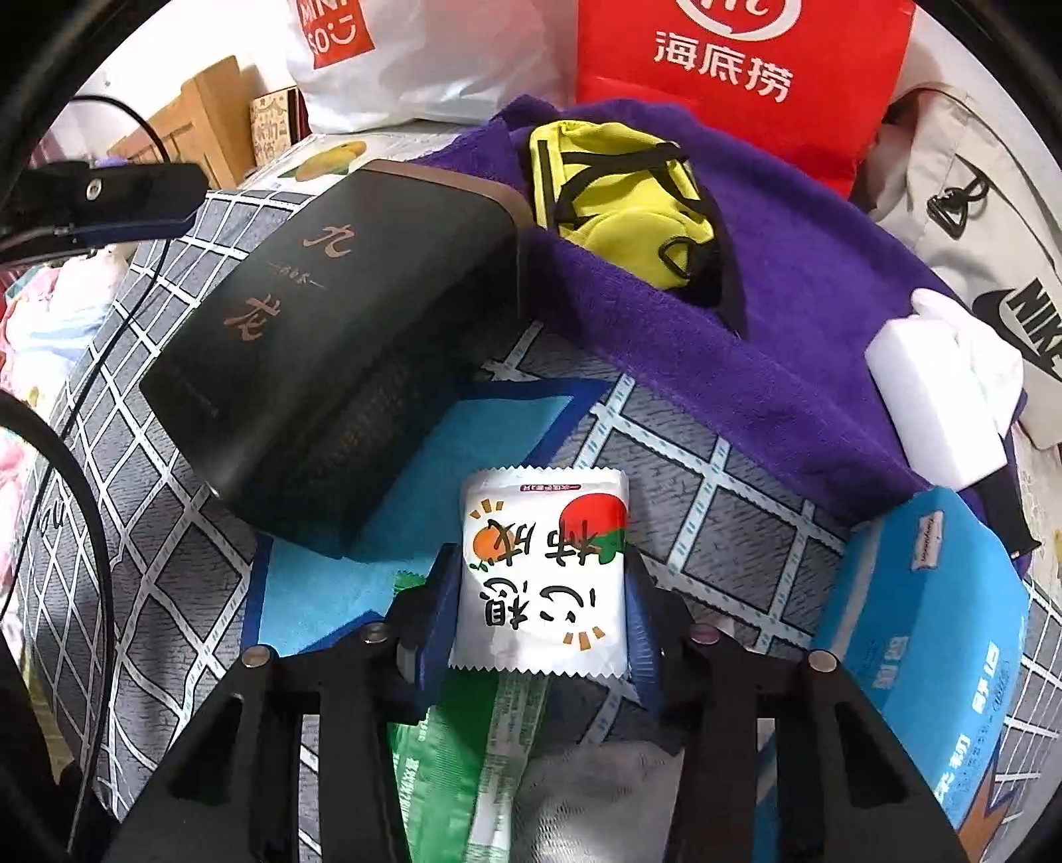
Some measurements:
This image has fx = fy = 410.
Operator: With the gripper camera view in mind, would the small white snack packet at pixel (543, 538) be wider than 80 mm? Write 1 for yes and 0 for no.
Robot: 0
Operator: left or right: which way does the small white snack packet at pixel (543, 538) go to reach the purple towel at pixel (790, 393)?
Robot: Right
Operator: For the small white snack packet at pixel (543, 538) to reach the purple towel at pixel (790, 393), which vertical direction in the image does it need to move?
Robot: Up
